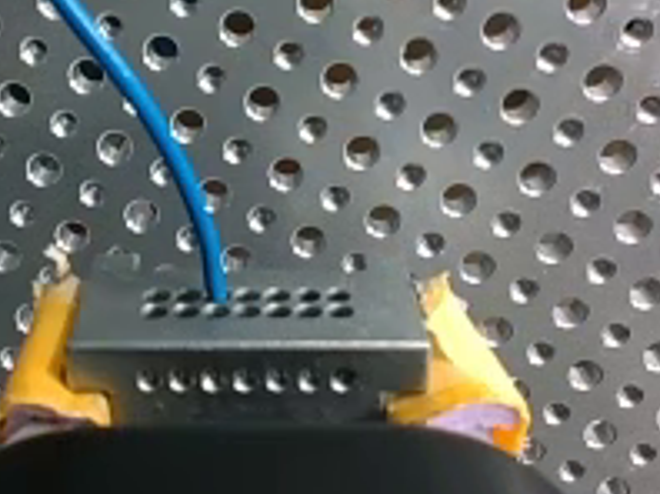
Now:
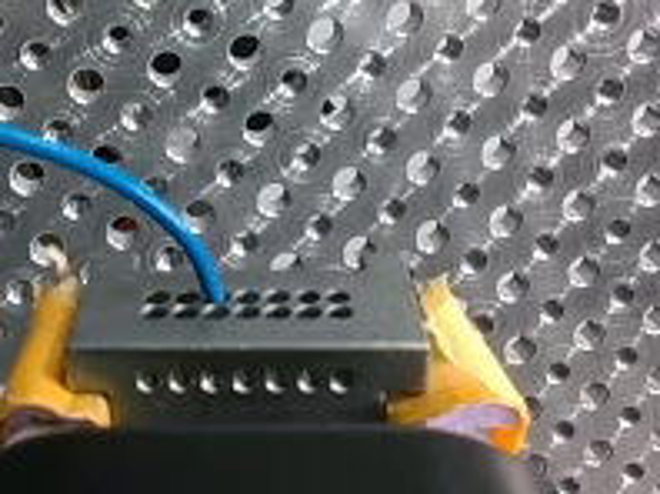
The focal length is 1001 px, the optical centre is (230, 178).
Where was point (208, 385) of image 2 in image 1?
moved
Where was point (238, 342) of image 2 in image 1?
moved
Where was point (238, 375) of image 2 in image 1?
moved
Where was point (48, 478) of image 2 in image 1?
on the gripper
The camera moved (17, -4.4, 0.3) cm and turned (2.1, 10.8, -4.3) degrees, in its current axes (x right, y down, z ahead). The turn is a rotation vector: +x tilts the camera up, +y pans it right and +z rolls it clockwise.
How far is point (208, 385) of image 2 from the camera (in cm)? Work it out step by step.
Match in image 1: it moved, so can't triangulate
Estimated depth ~ 11.4 cm
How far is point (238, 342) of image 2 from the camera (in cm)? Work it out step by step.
Match in image 1: it moved, so can't triangulate
Estimated depth ~ 11.1 cm
